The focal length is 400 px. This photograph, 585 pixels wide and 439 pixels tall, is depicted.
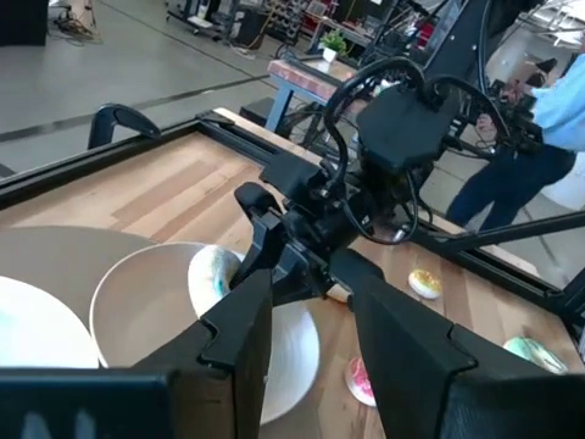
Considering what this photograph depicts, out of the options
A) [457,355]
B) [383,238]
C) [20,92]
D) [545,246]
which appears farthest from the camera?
[545,246]

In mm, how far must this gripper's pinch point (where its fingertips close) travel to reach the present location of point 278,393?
249

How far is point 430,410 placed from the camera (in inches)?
2.58

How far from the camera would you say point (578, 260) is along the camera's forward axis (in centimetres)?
346.2

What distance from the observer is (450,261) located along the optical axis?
713 millimetres

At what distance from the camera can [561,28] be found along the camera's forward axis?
4097 mm

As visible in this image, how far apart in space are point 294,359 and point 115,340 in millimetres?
156

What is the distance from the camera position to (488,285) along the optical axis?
0.691 meters

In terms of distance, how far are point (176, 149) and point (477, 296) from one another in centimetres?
55.3

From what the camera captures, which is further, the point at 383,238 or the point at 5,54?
the point at 5,54

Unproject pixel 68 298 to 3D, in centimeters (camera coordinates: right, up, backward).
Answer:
(-19.7, -6.9, -34.2)

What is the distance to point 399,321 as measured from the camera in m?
0.077

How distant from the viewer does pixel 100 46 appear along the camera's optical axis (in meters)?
4.065

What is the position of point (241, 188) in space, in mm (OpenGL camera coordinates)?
(-52, 32, -407)

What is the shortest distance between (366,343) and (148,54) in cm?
503.6

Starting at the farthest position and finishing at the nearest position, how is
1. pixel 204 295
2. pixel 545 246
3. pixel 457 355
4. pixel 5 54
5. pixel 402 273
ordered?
pixel 545 246 → pixel 5 54 → pixel 402 273 → pixel 204 295 → pixel 457 355

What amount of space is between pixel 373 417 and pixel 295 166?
24.4cm

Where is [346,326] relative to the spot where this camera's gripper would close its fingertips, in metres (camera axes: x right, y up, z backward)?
(0.054, -0.104, -0.349)

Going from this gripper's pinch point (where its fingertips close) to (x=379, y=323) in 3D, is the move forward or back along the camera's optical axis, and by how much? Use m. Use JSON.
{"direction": "back", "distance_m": 0.023}

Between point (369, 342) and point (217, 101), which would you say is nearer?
point (369, 342)

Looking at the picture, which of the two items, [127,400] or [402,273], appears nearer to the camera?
[127,400]

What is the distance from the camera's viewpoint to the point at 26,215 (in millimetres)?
407

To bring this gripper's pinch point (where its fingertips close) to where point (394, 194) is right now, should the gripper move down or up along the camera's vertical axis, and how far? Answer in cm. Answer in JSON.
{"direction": "up", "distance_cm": 4.2}

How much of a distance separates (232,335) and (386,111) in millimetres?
272

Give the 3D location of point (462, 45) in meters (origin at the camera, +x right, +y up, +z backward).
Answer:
(0.173, 0.177, -0.405)

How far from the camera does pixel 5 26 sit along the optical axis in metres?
3.122

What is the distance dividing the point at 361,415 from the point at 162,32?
5.819 m
